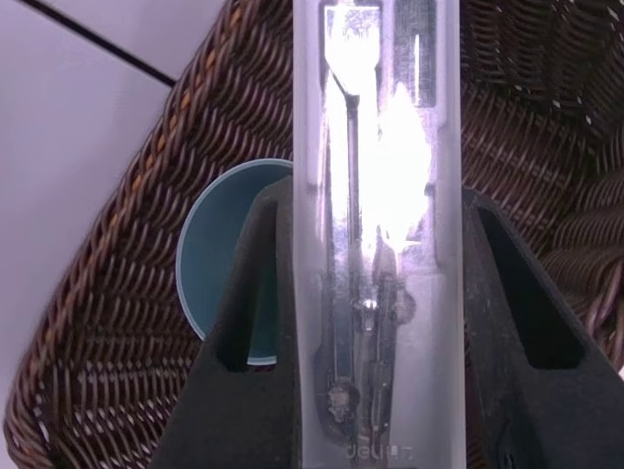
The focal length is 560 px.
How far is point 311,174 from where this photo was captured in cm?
14.7

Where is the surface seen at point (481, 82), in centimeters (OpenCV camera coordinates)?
(8.8, -7.8, 28.3)

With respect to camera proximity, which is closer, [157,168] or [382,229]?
[382,229]

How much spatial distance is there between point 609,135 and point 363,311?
0.168 m

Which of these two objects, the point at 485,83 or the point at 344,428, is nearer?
the point at 344,428

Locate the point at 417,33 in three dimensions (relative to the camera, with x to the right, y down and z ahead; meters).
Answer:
(0.028, -0.054, 0.146)

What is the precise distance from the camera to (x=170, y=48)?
22.8 centimetres

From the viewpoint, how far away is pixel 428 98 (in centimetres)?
14.7

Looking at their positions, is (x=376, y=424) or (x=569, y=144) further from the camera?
(x=569, y=144)

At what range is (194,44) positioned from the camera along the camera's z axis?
0.774ft

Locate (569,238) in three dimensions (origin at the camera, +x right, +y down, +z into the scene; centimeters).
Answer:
(11.4, 0.2, 24.3)

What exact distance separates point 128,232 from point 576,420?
20.2 cm

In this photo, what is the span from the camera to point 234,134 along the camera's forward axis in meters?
0.261

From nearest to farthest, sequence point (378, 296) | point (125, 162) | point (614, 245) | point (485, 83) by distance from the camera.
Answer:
point (378, 296)
point (614, 245)
point (125, 162)
point (485, 83)

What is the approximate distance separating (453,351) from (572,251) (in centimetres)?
10.8

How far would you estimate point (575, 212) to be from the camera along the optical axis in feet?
0.827

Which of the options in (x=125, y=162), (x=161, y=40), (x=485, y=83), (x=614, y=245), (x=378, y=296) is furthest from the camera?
(x=485, y=83)

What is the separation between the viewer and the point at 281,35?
25.2cm

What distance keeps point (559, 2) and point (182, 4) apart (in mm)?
146

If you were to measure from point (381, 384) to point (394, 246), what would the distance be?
36mm

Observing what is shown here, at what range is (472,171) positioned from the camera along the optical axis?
28.2cm

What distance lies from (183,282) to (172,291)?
85mm

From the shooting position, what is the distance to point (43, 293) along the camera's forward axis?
249 mm
